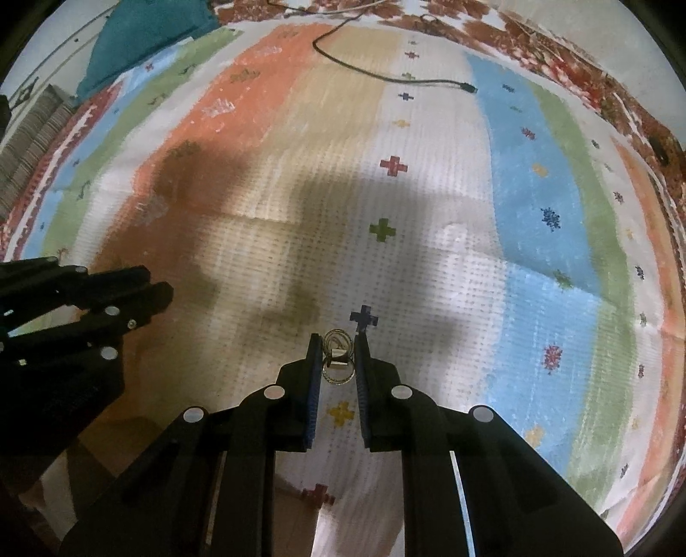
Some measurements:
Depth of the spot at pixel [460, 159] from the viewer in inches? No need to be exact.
7 in.
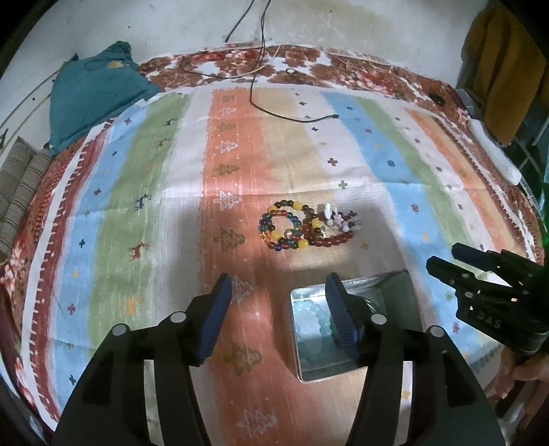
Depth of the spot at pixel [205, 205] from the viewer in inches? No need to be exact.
12 in.
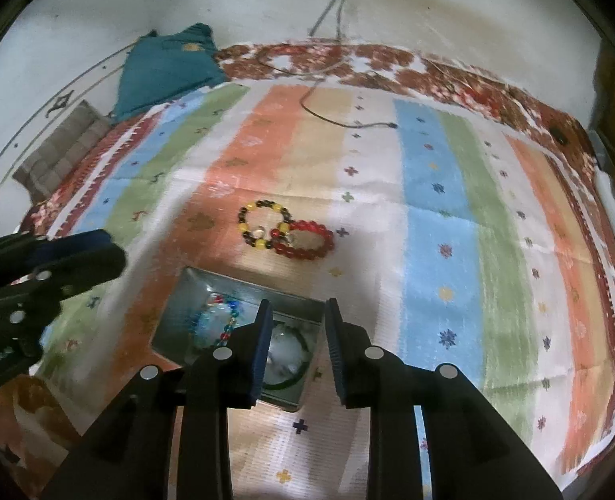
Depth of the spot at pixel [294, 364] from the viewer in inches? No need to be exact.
9 in.
